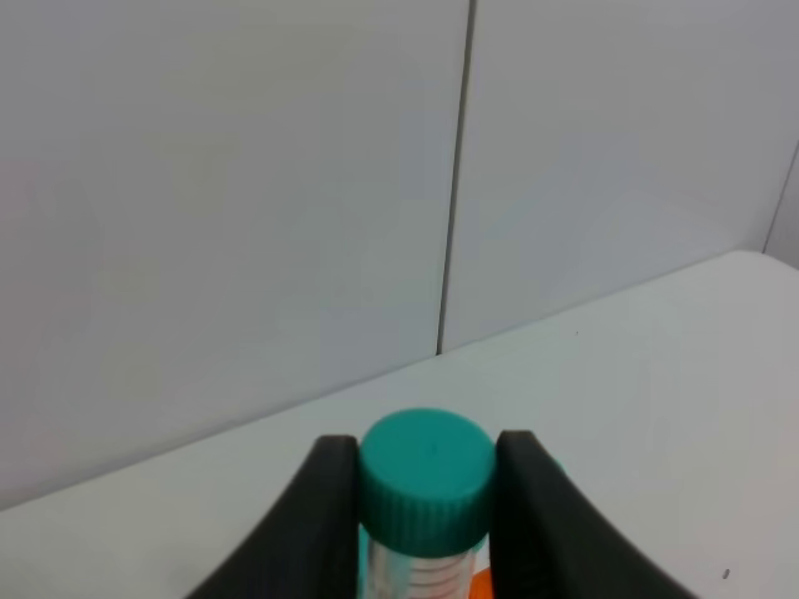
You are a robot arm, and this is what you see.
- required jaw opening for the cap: 1.9 centimetres
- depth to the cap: 10.7 centimetres
